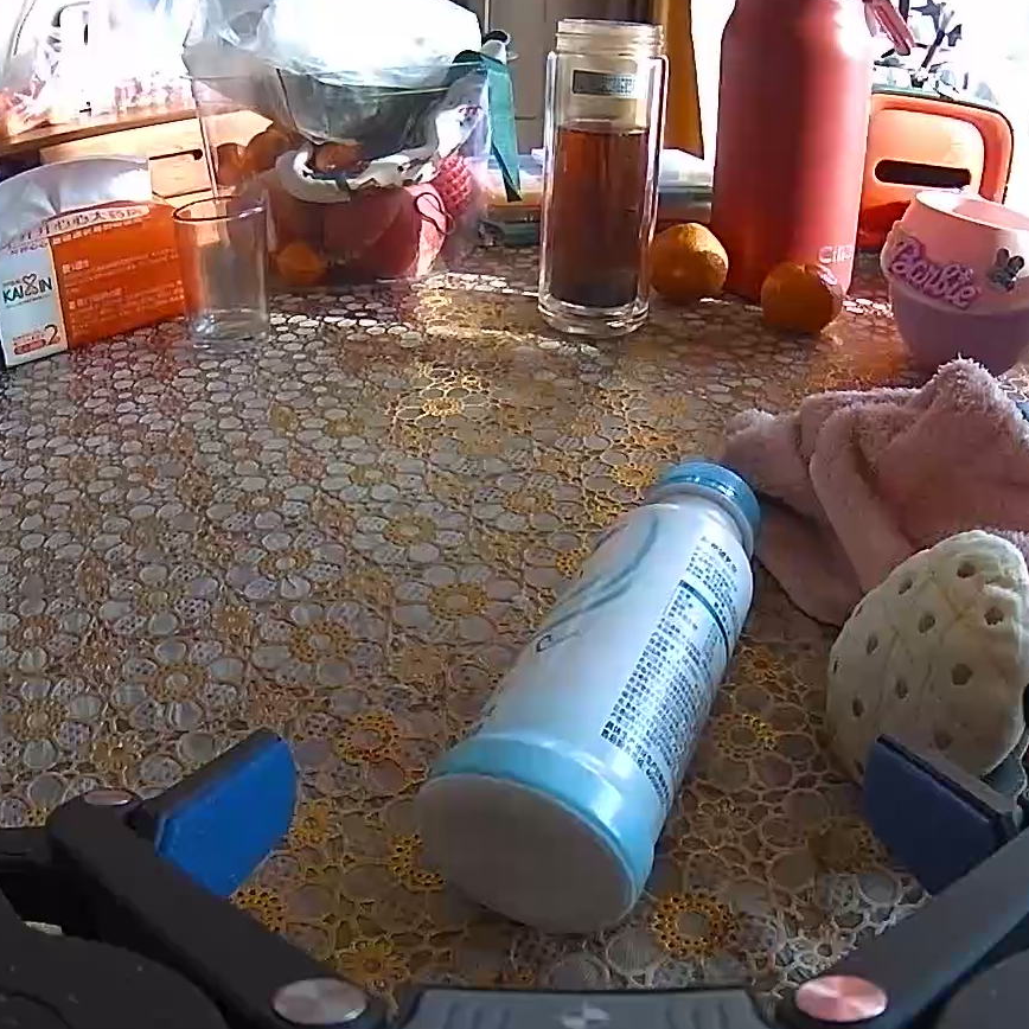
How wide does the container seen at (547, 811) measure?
That'd be about 4.6 cm.
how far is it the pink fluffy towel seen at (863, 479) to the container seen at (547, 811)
The distance is about 16.3 cm.
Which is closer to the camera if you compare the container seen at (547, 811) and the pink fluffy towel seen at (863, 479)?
That's the container.
